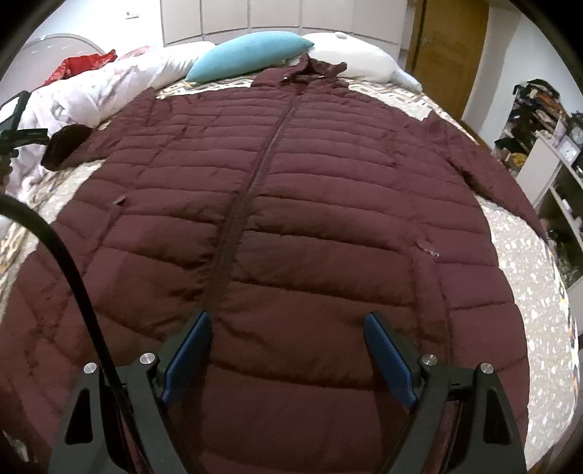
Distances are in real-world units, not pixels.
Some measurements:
the spot at column 391, row 340 ↔ the spot at column 138, row 311 distance - 14.4 centimeters
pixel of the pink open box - pink open box not visible
long maroon quilted coat position in the image - column 291, row 204
